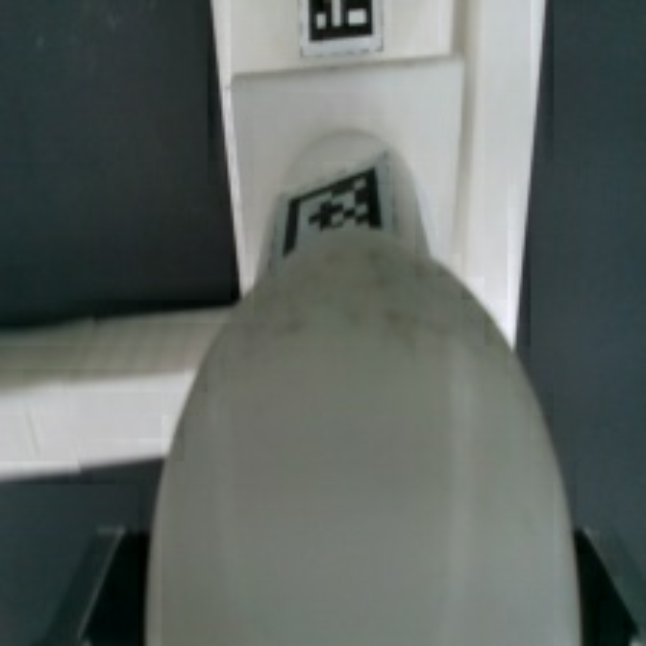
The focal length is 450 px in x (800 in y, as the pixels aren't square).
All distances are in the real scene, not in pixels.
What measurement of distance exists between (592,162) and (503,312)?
59 millimetres

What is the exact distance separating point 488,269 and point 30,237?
0.18m

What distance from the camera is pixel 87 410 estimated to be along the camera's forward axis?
0.581 feet

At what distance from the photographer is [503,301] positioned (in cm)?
17.1

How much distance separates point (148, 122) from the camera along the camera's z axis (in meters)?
0.18

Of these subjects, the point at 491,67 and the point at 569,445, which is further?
the point at 569,445

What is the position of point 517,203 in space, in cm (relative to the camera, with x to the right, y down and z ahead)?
(6.7, -2.3, 16.0)

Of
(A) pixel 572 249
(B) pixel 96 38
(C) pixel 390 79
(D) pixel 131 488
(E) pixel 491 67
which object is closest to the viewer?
(C) pixel 390 79

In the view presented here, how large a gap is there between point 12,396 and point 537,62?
0.657 feet

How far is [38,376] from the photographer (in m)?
0.18

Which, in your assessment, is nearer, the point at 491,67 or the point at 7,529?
the point at 491,67

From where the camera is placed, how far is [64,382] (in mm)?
176

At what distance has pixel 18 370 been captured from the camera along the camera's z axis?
18.2 cm

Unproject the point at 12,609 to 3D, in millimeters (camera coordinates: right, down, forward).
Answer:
(-167, 87, 241)

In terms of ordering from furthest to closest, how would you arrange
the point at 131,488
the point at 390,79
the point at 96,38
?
the point at 131,488, the point at 96,38, the point at 390,79

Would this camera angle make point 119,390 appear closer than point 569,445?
Yes

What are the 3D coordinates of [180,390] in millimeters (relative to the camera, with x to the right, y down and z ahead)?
(-57, 16, 177)

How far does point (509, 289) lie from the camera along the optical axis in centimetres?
16.9

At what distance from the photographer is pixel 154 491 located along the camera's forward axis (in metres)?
0.23

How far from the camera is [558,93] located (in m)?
0.18

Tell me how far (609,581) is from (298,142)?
0.286ft

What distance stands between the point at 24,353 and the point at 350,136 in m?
0.15

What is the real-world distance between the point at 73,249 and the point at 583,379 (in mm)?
232
